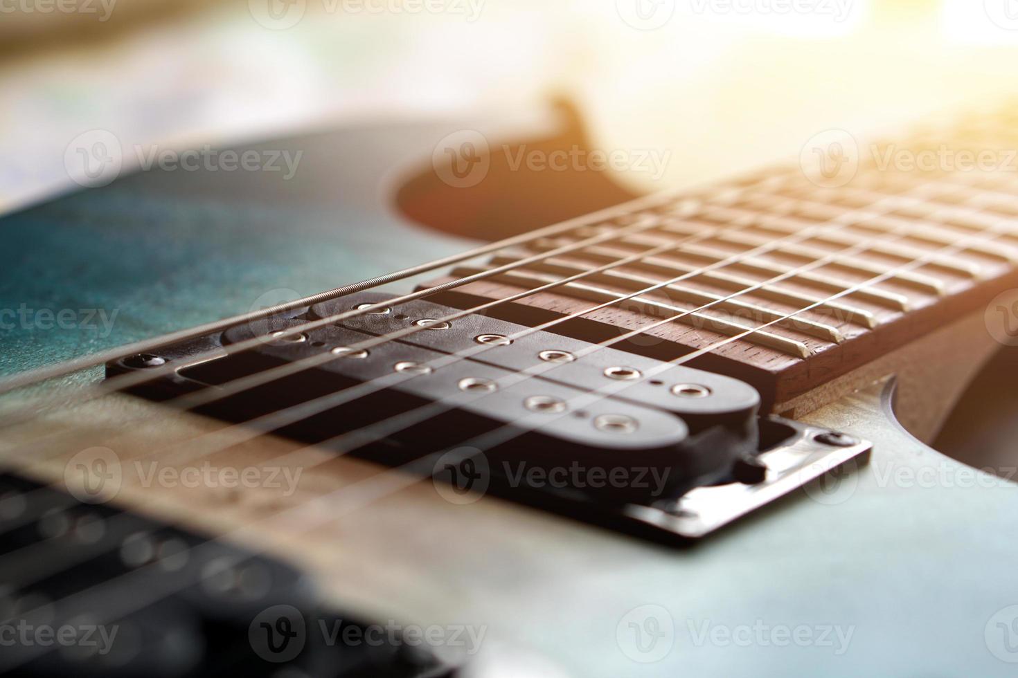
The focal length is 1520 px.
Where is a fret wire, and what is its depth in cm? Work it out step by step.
Location: (682, 295)
Edges: (493, 258), (844, 337)
Size in the image = √((844 − 493)² + (337 − 258)²) = 360 px
Actual size ≈ 5.2 cm
Depth = focal length × actual size / size in the image = 1520 × 5.2 / 360 = 22.0 cm
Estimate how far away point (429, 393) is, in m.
0.18
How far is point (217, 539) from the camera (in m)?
0.16
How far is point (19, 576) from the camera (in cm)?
15.0
